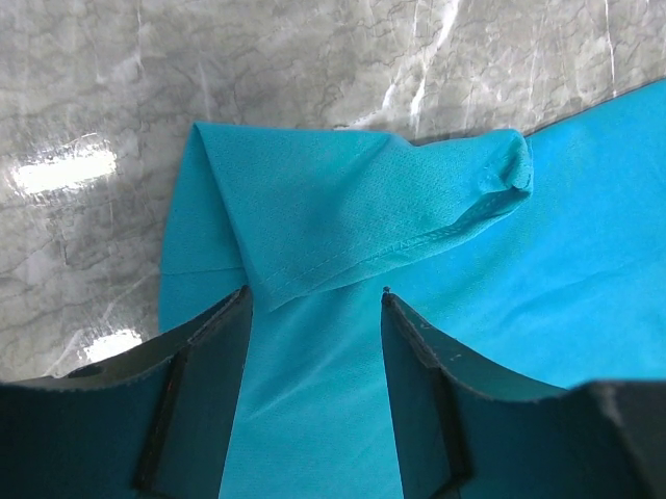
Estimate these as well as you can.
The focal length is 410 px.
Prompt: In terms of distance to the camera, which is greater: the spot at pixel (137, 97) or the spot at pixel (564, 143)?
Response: the spot at pixel (564, 143)

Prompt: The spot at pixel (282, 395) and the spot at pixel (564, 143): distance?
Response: about 8.0in

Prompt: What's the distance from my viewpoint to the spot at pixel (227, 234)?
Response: about 6.6in

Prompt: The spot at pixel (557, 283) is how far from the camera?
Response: about 10.0in

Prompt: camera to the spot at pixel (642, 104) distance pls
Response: about 9.7in

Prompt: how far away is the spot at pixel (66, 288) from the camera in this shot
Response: about 6.0in

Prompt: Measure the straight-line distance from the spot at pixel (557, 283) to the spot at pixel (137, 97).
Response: about 9.8in

